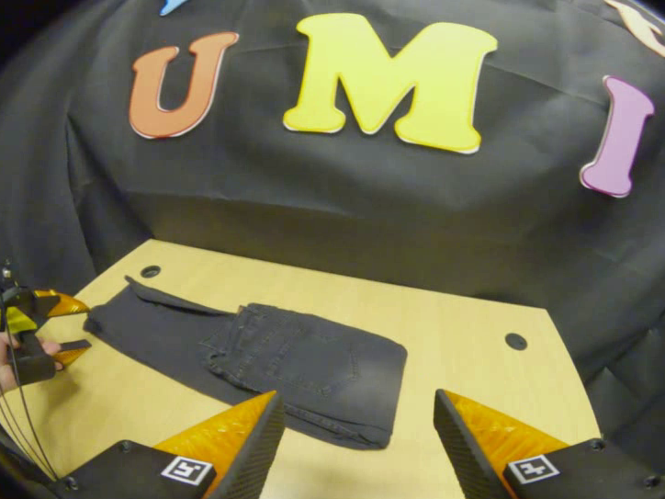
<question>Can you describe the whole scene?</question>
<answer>A dark, partly folded garment that looks like trousers lies on a pale wood-look table. Gripper jaws with orange inner parts reach in from the bottom, and another gripper is held at the left edge. Behind the table hangs black fabric decorated with large colourful letters.</answer>
<question>Work out how far the whole jeans at pixel (265,362) is from pixel (409,93). Roughly is fine. Answer in a sentence.</question>
<answer>They're about 55 centimeters apart.</answer>
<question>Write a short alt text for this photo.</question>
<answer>A partly folded dark garment lies on a light wooden table, with robot-style grippers nearby and colourful letters on a black backdrop.</answer>
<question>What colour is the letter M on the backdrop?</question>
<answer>Yellow</answer>
